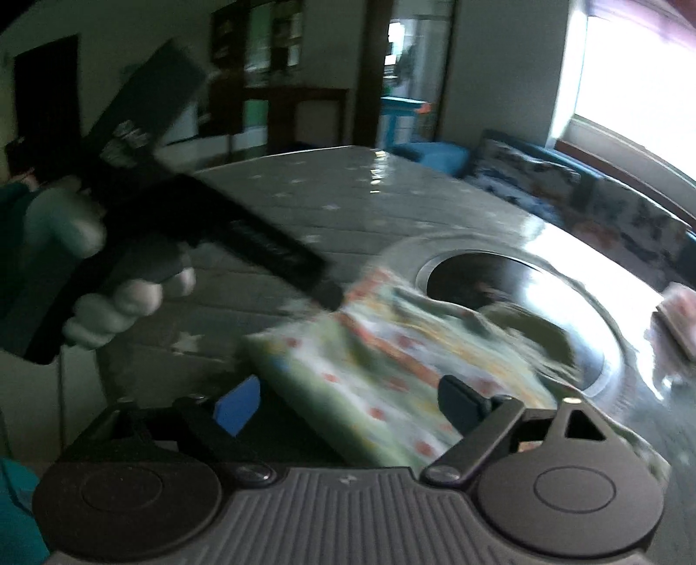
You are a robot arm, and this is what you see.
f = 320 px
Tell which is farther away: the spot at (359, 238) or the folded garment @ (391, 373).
spot at (359, 238)
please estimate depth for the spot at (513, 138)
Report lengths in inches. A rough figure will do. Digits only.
63
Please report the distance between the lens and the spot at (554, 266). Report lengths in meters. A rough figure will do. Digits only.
0.39
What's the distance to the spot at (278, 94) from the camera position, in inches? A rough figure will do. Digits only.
100
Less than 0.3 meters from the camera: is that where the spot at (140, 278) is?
yep
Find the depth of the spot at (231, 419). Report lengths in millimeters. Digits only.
102
